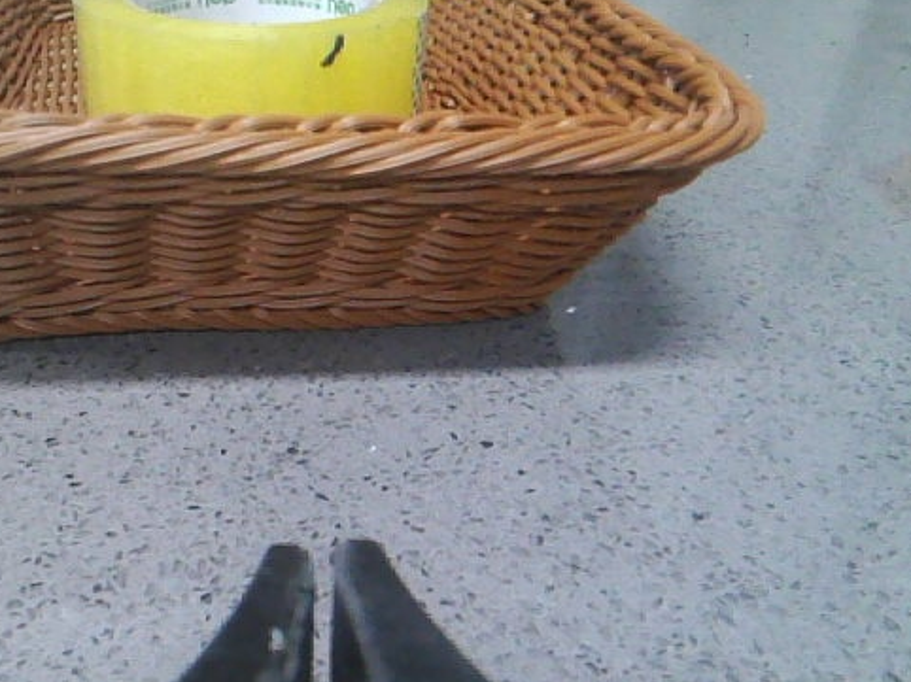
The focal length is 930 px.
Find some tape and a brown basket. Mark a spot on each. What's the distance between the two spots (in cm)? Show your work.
Tape: pixel (191, 44), depth ≈ 25.9 cm
Brown basket: pixel (267, 229), depth ≈ 21.0 cm
Difference in the image plane ≈ 6.4 cm
Depth difference = 25.9 - 21.0 = 4.9 cm
Distance = √(difference in the image plane² + depth difference²) = √(6.4² + 4.9²) = 8.1 cm
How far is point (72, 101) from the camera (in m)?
0.369
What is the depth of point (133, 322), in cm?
23.8
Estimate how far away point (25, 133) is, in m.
0.178
